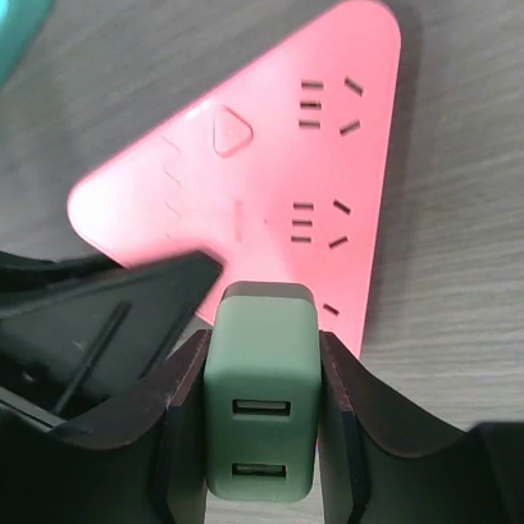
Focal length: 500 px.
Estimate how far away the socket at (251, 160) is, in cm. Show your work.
True span ≈ 9.0 cm
Opposite edges: (133, 144), (383, 179)
Span in the image = √((383 − 133)² + (179 − 144)²) = 252 px
Depth = focal length × true span / span in the image = 500 × 9.0 / 252 = 17.9 cm
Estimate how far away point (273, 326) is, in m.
0.119
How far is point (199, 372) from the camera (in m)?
0.110
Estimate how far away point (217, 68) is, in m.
0.226
